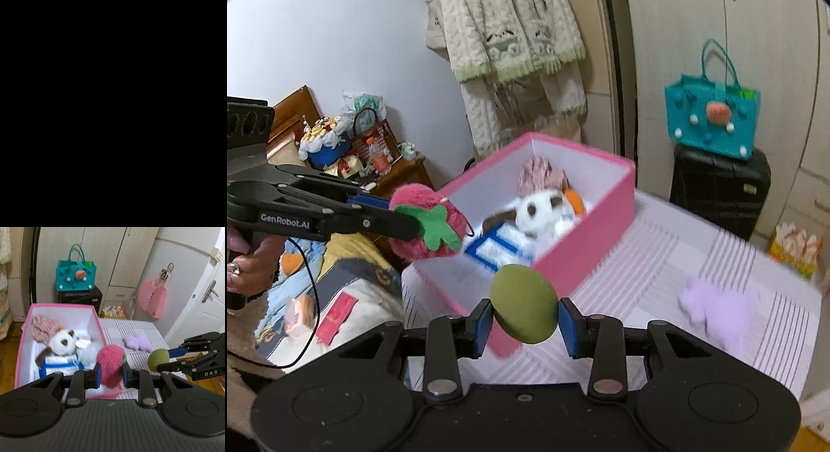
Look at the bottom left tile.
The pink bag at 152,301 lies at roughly 42.1 inches from the camera.
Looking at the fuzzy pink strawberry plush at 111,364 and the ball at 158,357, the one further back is the ball.
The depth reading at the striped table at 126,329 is 21.9 inches.
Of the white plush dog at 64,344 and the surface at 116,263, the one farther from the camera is the surface at 116,263.
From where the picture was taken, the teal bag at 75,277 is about 31.5 inches away.
